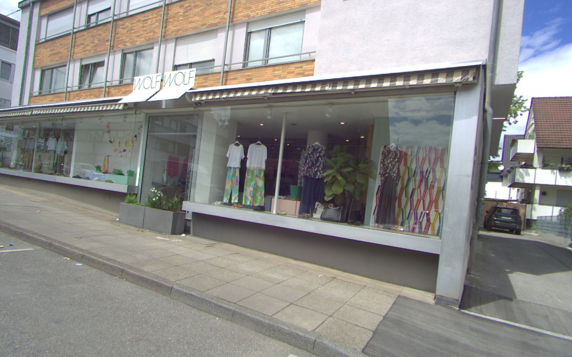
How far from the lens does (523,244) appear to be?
14.6m

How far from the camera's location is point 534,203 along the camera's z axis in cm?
2764

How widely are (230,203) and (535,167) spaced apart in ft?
101

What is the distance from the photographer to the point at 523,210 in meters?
26.0

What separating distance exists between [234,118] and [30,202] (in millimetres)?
7295

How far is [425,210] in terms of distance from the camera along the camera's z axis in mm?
6148

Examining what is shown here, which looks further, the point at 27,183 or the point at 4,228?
the point at 27,183

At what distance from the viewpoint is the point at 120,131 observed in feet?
37.5

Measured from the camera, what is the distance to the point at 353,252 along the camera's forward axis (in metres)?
5.88

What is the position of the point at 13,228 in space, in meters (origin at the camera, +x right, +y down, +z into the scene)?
(-5.41, 0.95, 6.41)

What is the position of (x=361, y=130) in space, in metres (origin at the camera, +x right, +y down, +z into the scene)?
(1.81, -1.12, 8.19)

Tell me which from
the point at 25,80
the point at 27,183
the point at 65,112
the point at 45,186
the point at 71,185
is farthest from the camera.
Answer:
the point at 25,80

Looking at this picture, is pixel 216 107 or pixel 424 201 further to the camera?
pixel 216 107

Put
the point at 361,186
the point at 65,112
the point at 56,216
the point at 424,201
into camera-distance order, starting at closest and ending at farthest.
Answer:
the point at 424,201, the point at 361,186, the point at 56,216, the point at 65,112

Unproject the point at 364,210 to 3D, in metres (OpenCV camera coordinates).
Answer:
(1.92, 0.77, 8.23)

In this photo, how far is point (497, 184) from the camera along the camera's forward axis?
135ft

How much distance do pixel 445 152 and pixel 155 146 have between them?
7353 mm

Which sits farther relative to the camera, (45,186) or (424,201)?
(45,186)

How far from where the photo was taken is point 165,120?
9.28 metres

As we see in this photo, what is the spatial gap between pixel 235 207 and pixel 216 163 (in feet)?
4.37

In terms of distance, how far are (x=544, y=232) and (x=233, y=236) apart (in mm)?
23217

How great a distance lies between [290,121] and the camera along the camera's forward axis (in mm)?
8071

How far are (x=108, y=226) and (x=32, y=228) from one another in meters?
1.55
